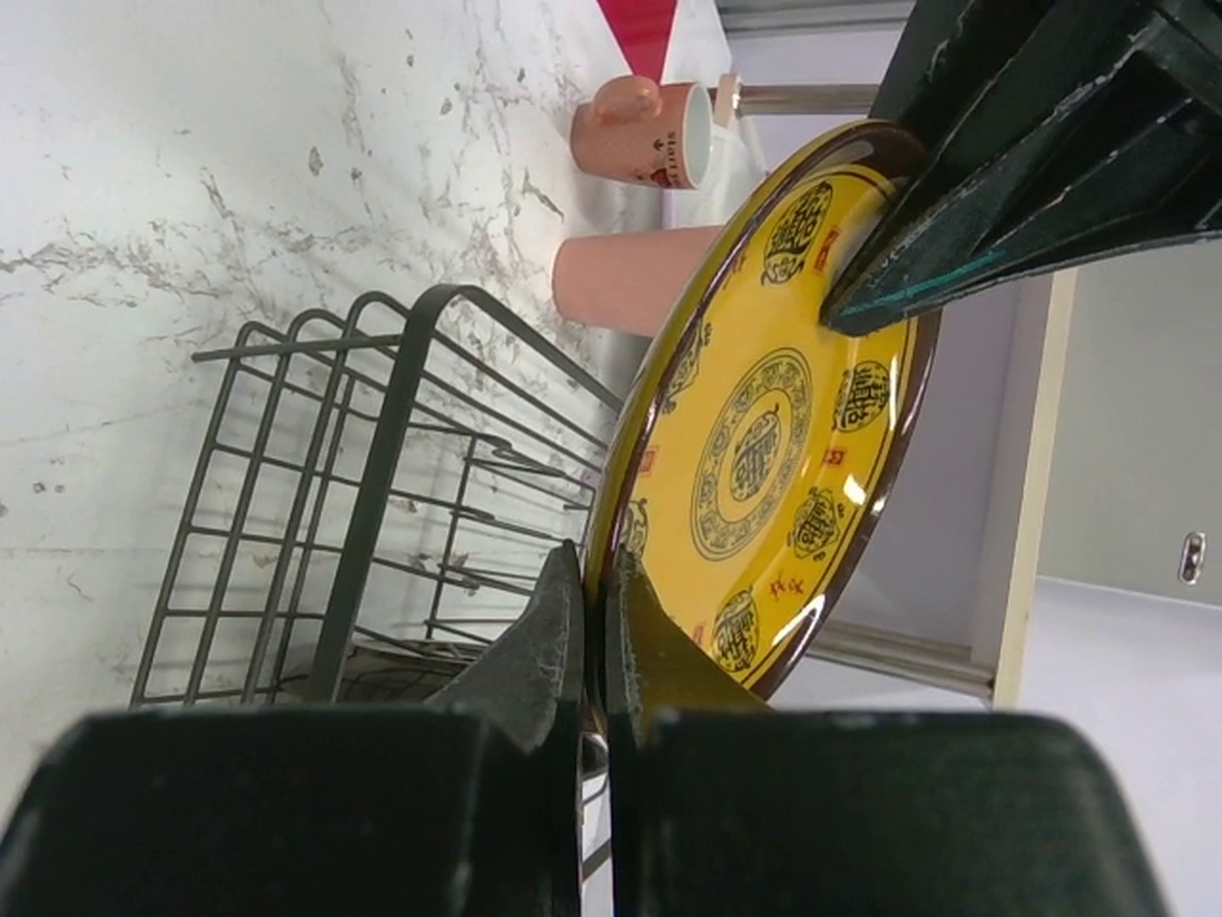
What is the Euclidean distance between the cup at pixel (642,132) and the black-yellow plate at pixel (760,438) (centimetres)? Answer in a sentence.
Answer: In the real scene, the cup at pixel (642,132) and the black-yellow plate at pixel (760,438) are separated by 36.9 centimetres, point to point.
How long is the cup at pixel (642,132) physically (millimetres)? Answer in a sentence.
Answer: The longest side of the cup at pixel (642,132) is approximately 98 millimetres.
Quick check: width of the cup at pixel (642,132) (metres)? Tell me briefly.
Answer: Measured across, the cup at pixel (642,132) comes to 0.064 metres.
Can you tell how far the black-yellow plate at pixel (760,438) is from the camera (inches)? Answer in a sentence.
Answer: The estimated depth of the black-yellow plate at pixel (760,438) from the camera is 7.5 inches.
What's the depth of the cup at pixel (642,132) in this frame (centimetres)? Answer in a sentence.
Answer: The cup at pixel (642,132) lies at roughly 49.2 centimetres from the camera.
